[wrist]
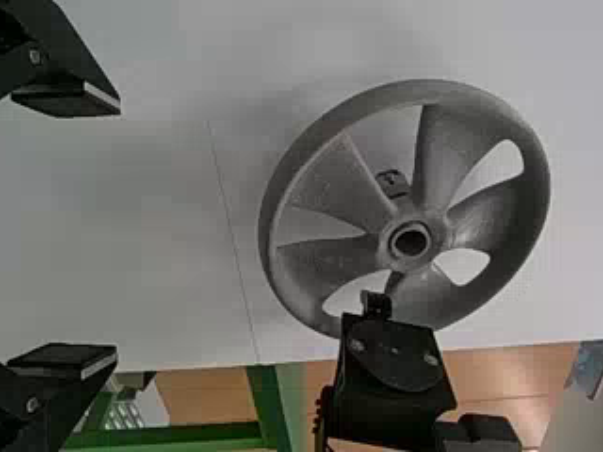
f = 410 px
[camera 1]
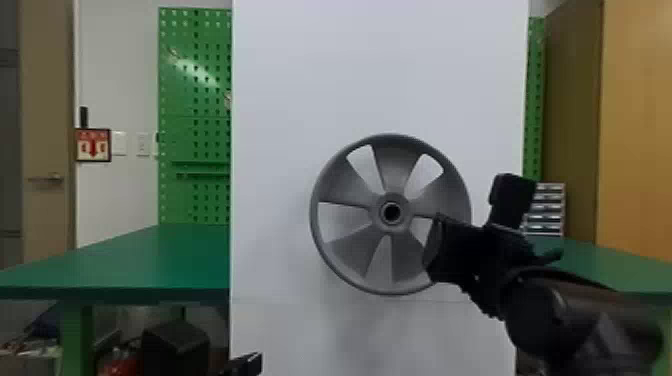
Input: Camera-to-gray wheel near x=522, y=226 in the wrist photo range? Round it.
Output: 42 cm
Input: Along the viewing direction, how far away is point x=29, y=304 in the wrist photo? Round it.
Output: 58 cm
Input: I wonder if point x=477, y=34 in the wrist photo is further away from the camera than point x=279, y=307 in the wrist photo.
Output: no
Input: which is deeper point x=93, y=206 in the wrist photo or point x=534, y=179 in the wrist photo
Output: point x=93, y=206 in the wrist photo
